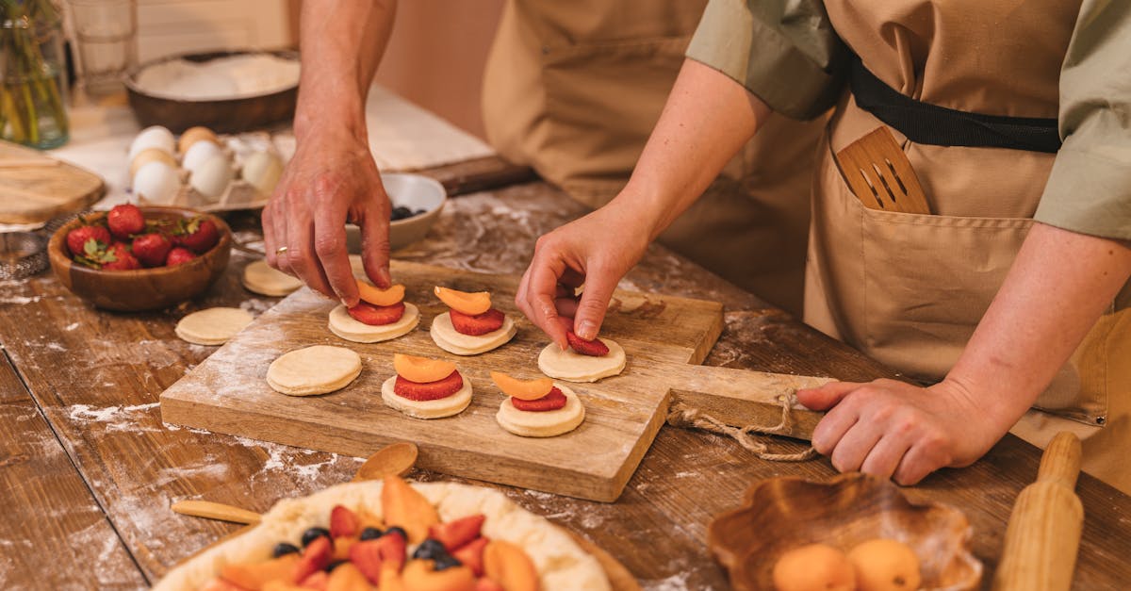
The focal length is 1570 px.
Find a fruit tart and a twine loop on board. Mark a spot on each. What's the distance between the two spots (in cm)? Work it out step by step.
Fruit tart: at (395, 545), depth ≈ 89.3 cm
Twine loop on board: at (743, 433), depth ≈ 107.0 cm
Offset in the image plane ≈ 22.3 cm
Depth offset = 107.0 - 89.3 = 17.7 cm
Total distance = √(offset in the image plane² + depth offset²) = √(22.3² + 17.7²) = 28.5 cm
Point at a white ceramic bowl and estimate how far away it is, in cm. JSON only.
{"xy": [411, 200], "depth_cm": 141.6}
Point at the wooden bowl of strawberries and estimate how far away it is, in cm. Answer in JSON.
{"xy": [140, 256], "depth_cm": 121.3}
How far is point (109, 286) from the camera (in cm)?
118.8
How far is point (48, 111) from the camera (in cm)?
157.8
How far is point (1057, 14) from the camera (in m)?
1.06
